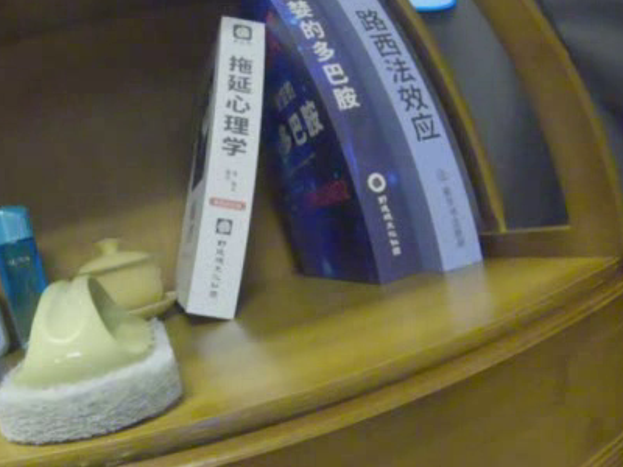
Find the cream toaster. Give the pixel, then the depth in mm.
I can't find the cream toaster in this picture.

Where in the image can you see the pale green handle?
(86, 365)

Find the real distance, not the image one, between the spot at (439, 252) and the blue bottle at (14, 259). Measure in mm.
about 322mm

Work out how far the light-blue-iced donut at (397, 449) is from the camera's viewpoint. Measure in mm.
I can't see the light-blue-iced donut here.

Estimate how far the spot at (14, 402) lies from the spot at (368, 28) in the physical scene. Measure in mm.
about 322mm

